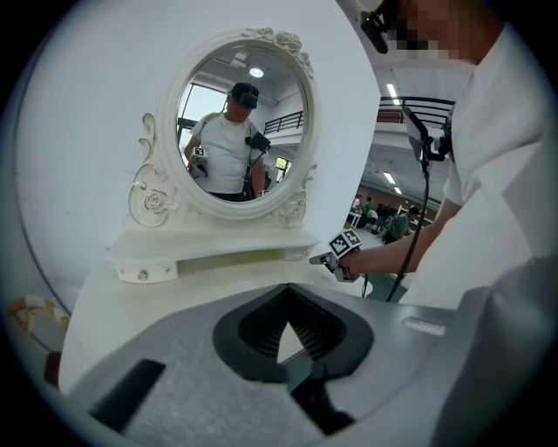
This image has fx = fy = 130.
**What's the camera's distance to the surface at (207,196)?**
~37.2 cm

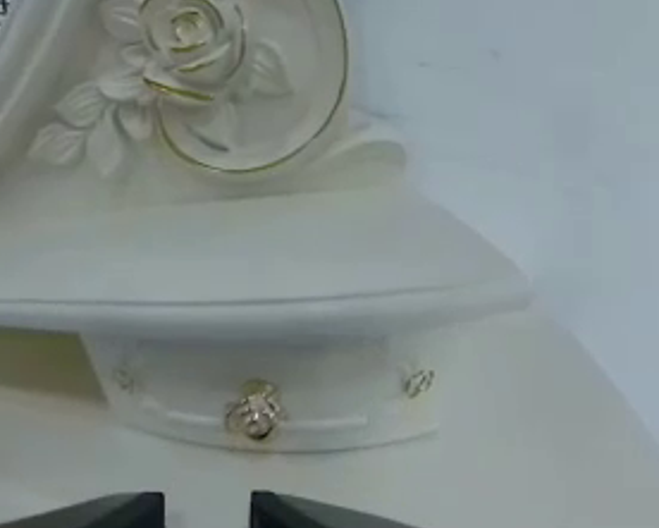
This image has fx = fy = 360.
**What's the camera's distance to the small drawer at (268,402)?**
~14.5 cm

